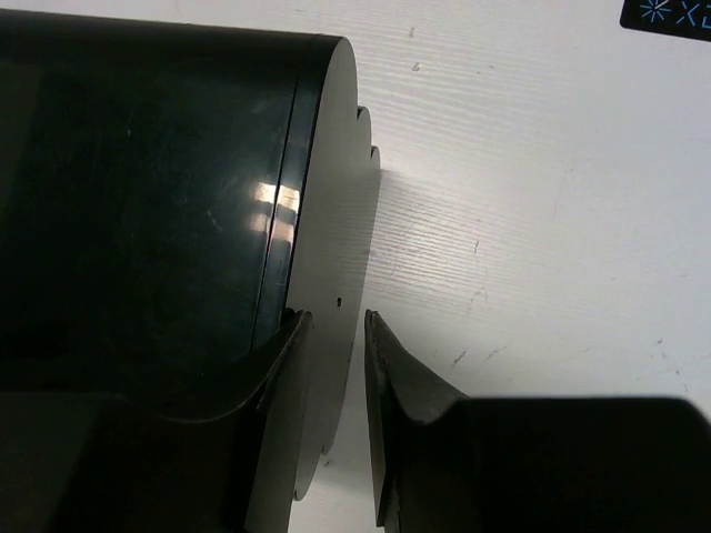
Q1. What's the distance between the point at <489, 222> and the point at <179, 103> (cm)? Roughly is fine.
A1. 22 cm

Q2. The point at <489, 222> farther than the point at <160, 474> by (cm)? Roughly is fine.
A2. 26 cm

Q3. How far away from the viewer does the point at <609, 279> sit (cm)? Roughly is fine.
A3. 29 cm

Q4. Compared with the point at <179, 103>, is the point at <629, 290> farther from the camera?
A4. yes

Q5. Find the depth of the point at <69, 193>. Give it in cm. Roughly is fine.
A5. 14 cm

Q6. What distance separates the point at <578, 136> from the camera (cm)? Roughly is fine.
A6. 29 cm

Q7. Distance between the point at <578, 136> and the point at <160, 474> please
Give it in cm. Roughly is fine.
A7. 32 cm

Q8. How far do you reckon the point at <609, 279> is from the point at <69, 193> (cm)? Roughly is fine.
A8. 30 cm

